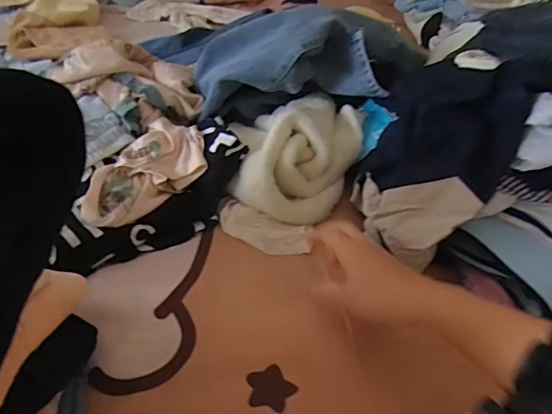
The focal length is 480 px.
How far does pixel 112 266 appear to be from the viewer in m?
0.521

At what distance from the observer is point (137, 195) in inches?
21.93

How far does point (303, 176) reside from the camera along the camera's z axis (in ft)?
2.014

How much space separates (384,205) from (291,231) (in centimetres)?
12.5

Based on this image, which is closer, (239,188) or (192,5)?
(239,188)

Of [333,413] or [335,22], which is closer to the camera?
[333,413]

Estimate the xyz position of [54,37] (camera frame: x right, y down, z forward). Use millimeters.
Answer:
(-477, -365, 1054)

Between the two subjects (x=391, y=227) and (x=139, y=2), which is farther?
(x=139, y=2)

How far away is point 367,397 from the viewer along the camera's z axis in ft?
1.371

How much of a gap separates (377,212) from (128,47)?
0.481m

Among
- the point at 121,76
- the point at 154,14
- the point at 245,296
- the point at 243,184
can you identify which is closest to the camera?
the point at 245,296

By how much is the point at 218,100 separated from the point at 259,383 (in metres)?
0.406

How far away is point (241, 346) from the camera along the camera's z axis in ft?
1.488

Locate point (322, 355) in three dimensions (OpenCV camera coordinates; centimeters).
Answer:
(4.3, 13.7, 44.5)

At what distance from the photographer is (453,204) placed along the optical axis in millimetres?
498

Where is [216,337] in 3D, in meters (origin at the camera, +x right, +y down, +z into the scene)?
(-0.057, 0.124, 0.461)

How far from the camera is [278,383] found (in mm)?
421

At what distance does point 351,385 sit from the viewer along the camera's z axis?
1.396 feet

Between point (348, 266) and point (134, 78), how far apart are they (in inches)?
17.08

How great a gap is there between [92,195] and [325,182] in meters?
0.282

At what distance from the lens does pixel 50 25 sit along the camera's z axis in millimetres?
1075

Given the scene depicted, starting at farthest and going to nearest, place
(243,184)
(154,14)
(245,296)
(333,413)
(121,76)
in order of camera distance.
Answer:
(154,14)
(121,76)
(243,184)
(245,296)
(333,413)

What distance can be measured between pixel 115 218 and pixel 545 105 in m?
0.473
